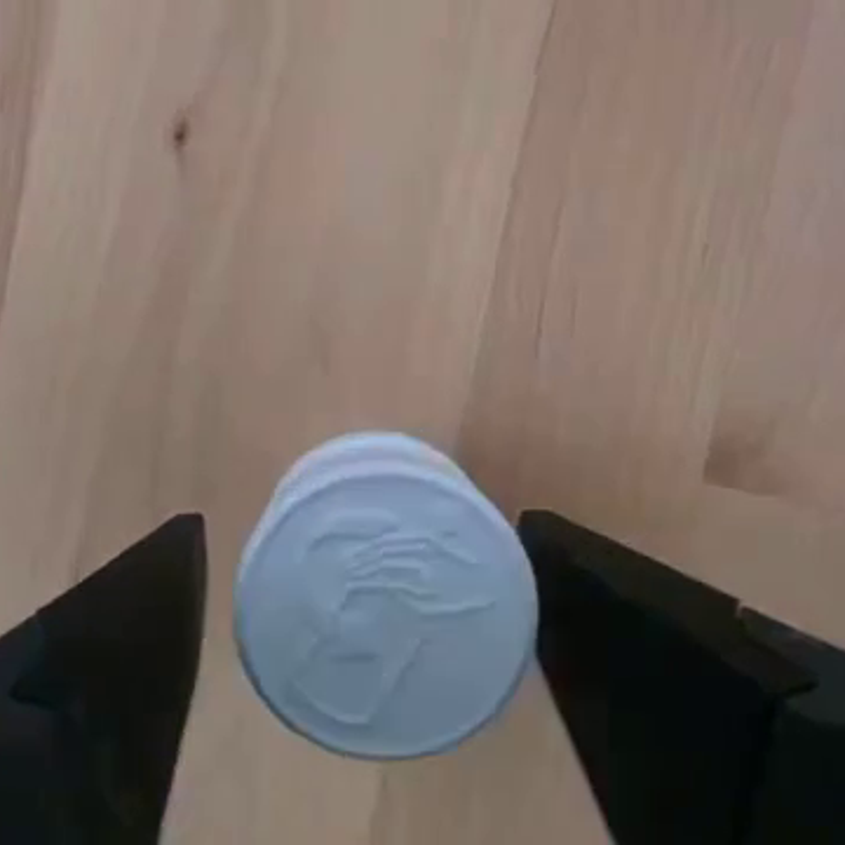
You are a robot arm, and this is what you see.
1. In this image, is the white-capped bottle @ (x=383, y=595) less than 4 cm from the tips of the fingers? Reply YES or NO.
YES.
